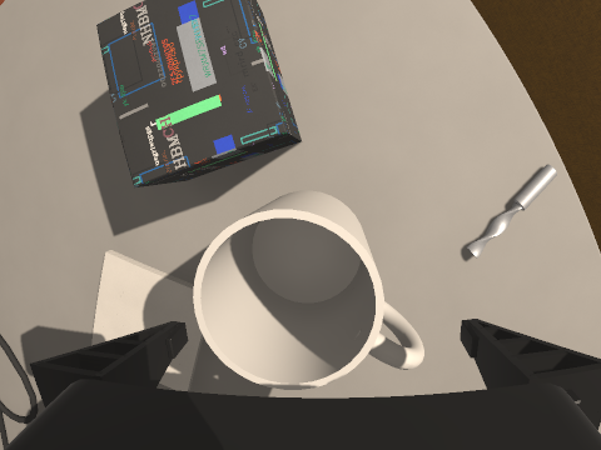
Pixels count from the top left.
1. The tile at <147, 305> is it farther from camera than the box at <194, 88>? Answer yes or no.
yes
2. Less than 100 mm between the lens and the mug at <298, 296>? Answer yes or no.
no
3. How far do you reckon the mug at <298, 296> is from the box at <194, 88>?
13.5 cm
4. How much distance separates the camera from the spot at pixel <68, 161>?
24.7 cm
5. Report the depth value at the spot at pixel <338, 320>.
19.7 cm
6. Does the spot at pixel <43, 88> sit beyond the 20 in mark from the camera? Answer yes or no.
no
